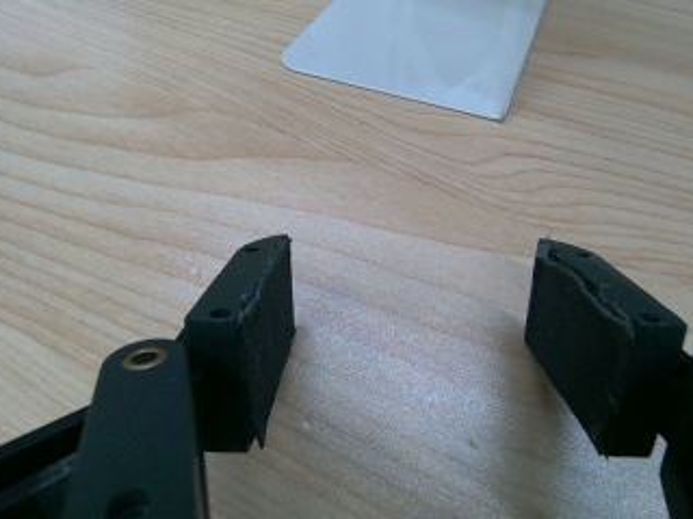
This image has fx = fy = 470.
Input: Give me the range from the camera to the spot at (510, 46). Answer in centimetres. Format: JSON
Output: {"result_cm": 17.4}
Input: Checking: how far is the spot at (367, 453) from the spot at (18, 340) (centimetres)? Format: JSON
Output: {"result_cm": 8.2}
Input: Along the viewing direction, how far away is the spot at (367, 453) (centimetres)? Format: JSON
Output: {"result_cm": 9.2}
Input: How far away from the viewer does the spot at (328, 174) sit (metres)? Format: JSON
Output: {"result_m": 0.138}
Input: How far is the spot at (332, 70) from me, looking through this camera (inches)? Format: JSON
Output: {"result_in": 6.6}
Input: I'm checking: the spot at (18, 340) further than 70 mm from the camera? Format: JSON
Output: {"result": true}
